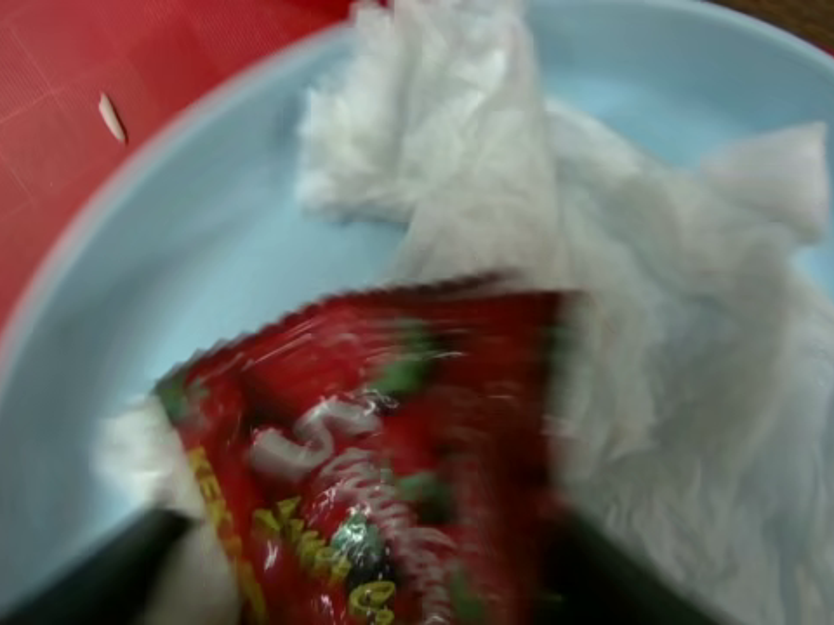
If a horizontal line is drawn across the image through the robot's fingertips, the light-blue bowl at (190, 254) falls above it.
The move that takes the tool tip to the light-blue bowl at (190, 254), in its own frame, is 0.03 meters to the left, 0.04 meters up and 0.02 meters forward.
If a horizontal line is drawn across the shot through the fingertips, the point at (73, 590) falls below it.
